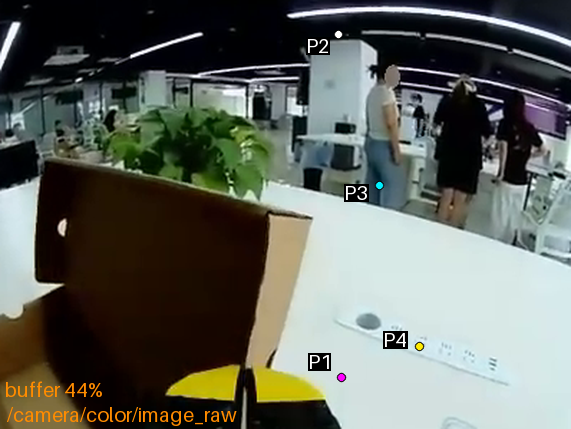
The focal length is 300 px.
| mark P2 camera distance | 4981 millimetres |
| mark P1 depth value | 327 millimetres |
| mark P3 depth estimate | 2739 millimetres |
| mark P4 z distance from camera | 379 millimetres |
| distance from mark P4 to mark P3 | 2497 millimetres |
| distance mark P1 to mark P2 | 5954 millimetres |
